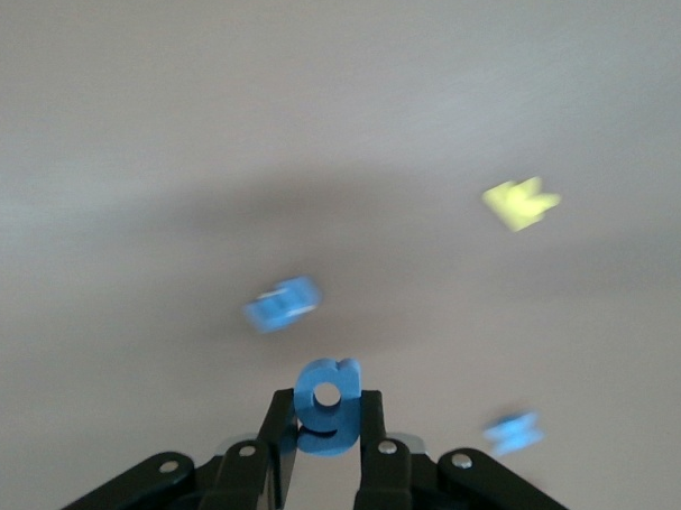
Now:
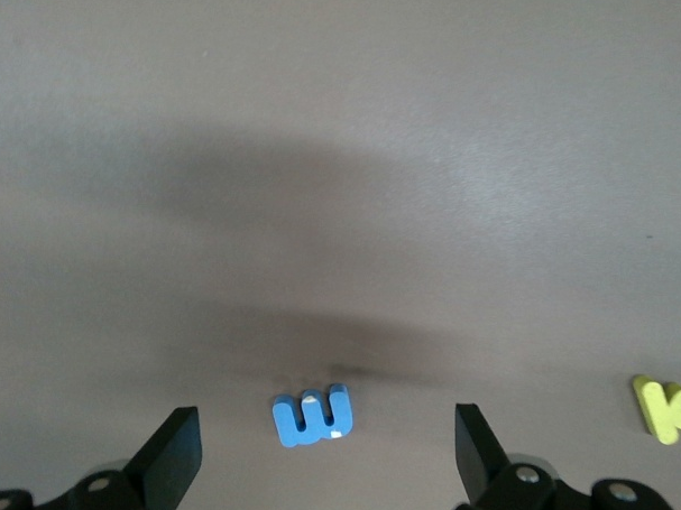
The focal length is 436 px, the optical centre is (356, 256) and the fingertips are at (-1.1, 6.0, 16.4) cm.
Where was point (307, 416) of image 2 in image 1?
[281, 303]
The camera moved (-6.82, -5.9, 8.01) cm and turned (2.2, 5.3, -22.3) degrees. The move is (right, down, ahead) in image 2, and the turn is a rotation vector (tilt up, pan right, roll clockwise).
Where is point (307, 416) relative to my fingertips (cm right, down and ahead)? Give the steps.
In image 1: (281, 303)
Lens distortion: small
Corrected for the turn = (281, 303) rotated by (-2.2, -5.3, 22.3) degrees = (223, 280)
Disparity in y = 280 - 416 = -136 px
Pixels from centre = 280 - 256 = 24 px
Depth = (focal length · move down - pixels from centre · move ahead) / disparity = (436 · (-5.9) - 24 · 8.01) / (-136) = (-2572.4 - 192.24) / (-136) = -2764.64 / (-136) = 20.3 cm
Right of the camera = (x - centre x) · depth / focal length = (307 - 356) · 20.3 / 436 = -2.3 cm
Down from the camera = (y - centre y) · depth / focal length = (416 - 256) · 20.3 / 436 = 7.4 cm
Offset = (right, down, depth) - fingertips = (-2.3, 7.4, 20.3) - (-1.1, 6.0, 16.4) = (-1.2, 1.4, 3.9) cm
Would closing now pinch that exact spot? no
